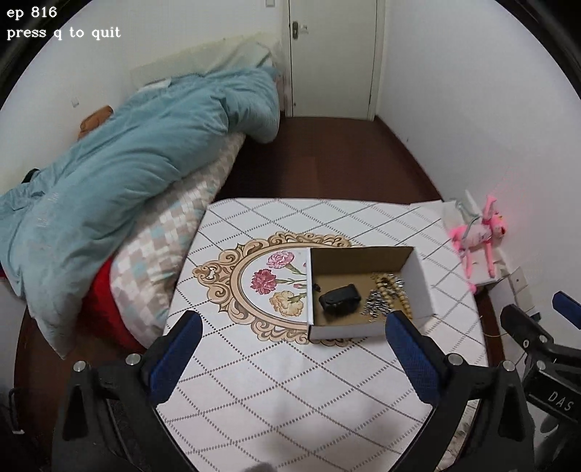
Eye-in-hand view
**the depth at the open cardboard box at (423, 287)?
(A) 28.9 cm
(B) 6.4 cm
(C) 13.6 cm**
A

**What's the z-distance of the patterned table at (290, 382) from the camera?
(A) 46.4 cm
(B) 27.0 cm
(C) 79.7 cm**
B

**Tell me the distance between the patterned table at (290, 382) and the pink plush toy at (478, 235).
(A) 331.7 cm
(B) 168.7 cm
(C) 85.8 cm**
C

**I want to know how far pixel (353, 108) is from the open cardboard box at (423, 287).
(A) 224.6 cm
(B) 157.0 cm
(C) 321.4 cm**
A

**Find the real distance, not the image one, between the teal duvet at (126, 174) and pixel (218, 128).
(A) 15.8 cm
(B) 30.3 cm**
B

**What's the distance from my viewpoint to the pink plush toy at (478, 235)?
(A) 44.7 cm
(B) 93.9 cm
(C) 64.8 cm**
C

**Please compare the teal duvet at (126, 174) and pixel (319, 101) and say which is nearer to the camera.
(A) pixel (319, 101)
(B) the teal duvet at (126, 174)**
B

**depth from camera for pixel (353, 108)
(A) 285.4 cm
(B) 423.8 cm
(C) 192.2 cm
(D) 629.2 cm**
C

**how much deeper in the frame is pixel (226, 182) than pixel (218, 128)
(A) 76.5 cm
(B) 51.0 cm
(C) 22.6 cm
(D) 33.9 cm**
A

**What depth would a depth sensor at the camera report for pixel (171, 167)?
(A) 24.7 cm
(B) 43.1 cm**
B

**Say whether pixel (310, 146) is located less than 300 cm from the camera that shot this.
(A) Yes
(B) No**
A

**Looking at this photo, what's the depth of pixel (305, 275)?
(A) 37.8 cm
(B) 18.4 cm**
A

